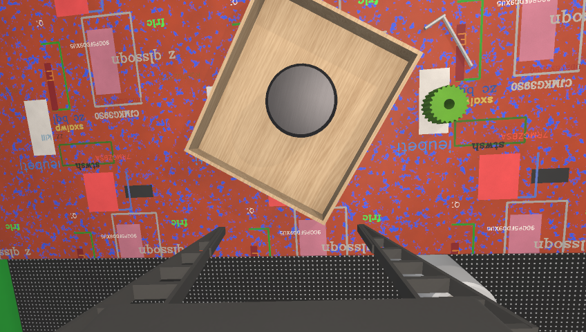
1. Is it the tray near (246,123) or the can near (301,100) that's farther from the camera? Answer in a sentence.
Of the tray near (246,123) and the can near (301,100), the more remote from the camera is the tray.
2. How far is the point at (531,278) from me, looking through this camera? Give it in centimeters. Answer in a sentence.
The point at (531,278) has a depth from the camera of 120.9 cm.
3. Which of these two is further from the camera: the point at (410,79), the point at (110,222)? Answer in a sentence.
Of the point at (410,79) and the point at (110,222), the more remote from the camera is the point at (110,222).
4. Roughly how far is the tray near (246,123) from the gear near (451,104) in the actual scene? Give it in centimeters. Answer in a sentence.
The real-world distance between the tray near (246,123) and the gear near (451,104) is approximately 25.5 cm.
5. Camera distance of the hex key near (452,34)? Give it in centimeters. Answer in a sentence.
The estimated depth of the hex key near (452,34) from the camera is 28.2 cm.
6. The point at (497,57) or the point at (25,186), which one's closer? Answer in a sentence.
Weighing the point at (25,186) against the point at (497,57) for camera distance, the nearer is the point at (497,57).
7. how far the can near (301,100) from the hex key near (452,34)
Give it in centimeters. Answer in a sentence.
The distance separating the can near (301,100) and the hex key near (452,34) is roughly 20.0 cm.
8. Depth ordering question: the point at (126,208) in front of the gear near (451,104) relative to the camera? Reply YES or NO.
NO
